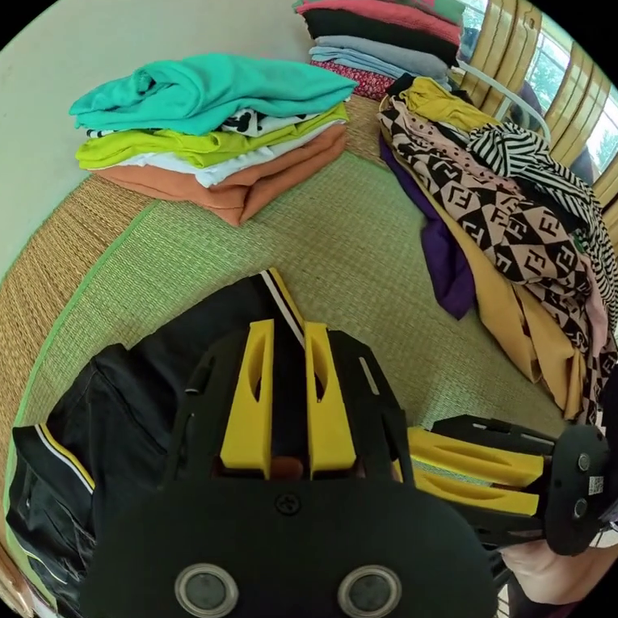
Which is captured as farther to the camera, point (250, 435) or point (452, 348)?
point (452, 348)

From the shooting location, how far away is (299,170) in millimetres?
253

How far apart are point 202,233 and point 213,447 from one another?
0.735ft

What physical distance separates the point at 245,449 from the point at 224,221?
0.232m

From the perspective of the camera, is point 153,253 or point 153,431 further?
point 153,253

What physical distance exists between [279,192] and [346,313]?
157 mm

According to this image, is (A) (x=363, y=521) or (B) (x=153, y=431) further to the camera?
(B) (x=153, y=431)

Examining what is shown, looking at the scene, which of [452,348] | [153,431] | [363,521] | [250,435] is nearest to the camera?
[363,521]

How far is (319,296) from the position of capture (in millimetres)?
207

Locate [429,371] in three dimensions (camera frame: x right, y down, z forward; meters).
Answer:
(0.113, 0.055, 0.190)

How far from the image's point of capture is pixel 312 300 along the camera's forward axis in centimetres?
20.5

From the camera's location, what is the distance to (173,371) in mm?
162

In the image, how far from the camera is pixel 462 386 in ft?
0.611

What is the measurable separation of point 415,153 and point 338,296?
20.6 cm

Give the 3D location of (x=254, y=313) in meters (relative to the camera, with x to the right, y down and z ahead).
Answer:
(-0.045, 0.003, 0.186)

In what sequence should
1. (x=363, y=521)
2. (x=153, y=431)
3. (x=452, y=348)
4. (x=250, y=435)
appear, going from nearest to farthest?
(x=363, y=521) < (x=250, y=435) < (x=153, y=431) < (x=452, y=348)

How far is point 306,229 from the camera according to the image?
0.237 meters

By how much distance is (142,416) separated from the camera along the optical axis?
0.463ft

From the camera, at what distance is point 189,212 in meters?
0.232

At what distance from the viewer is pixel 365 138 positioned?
339 mm

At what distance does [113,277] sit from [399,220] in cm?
34.2

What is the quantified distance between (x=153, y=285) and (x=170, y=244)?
2.01 inches

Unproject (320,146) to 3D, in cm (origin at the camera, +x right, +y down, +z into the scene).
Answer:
(1.9, -22.1, 26.8)
